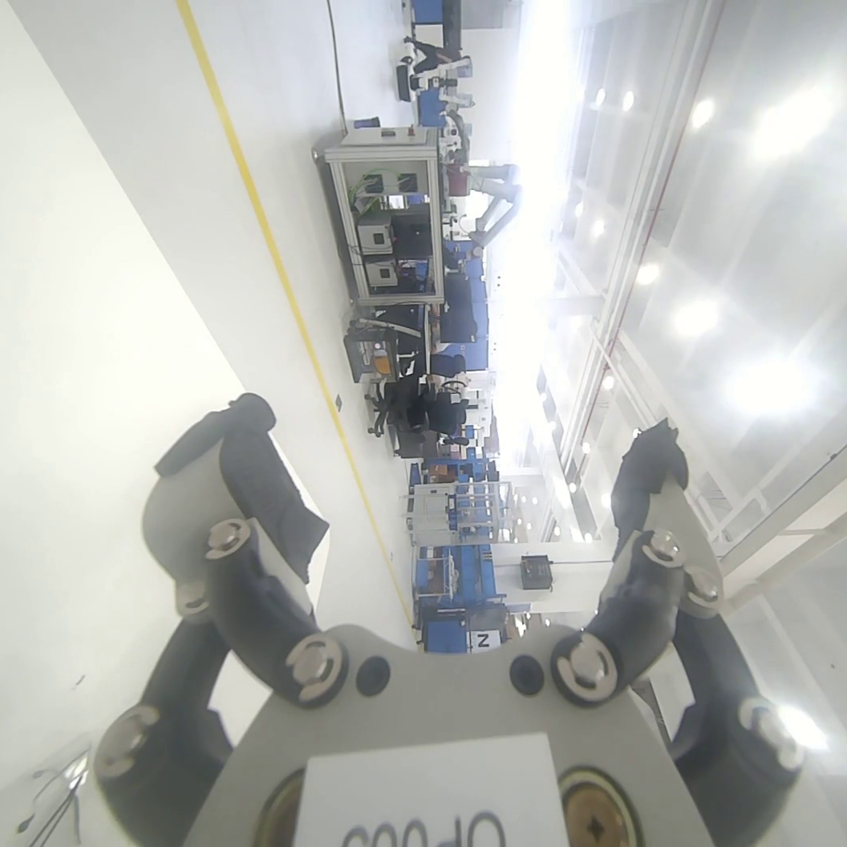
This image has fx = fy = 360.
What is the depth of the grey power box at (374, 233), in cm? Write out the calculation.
Actual size ≈ 35.7 cm
Opposite edges: (373, 213), (376, 254)
Size in pixels = √((376 - 373)² + (254 - 213)²) = 41 px
Distance = focal length × actual size / size in pixels = 360 × 35.7 / 41 = 313.5 cm
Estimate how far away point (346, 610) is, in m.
2.964
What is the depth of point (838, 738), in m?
3.691
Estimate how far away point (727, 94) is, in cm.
426.7
